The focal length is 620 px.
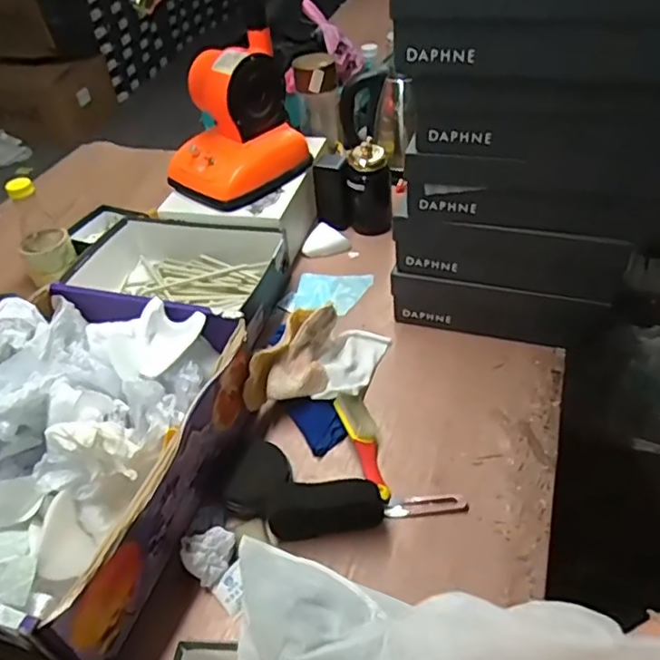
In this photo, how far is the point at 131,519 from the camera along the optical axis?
22.58 inches

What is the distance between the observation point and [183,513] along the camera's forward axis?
2.222ft

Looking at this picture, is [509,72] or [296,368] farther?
[296,368]

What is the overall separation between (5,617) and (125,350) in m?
0.321

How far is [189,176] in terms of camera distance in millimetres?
1020

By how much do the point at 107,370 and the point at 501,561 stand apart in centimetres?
49.0

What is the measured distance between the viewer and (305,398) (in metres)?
0.817

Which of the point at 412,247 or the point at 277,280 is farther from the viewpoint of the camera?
the point at 277,280

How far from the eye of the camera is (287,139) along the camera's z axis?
3.437ft

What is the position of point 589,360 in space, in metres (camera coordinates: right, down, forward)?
(0.491, 0.057, 1.169)

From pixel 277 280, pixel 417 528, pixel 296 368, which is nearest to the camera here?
pixel 417 528

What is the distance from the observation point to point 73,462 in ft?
2.185

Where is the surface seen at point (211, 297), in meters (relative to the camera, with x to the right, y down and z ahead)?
(-0.189, -0.051, 0.985)

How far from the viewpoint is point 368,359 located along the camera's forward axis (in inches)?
34.56

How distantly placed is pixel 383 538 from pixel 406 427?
159 mm

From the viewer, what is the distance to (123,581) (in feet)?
1.933

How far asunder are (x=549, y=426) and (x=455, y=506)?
0.555 ft

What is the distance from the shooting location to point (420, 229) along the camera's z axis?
0.819m

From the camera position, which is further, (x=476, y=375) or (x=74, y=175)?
(x=74, y=175)

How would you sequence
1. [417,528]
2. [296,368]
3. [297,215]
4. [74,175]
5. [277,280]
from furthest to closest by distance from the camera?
[74,175] → [297,215] → [277,280] → [296,368] → [417,528]

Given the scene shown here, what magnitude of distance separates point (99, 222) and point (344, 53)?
1.961ft

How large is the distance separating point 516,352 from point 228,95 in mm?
582

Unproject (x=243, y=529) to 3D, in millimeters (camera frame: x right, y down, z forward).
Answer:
(-99, 229, 707)
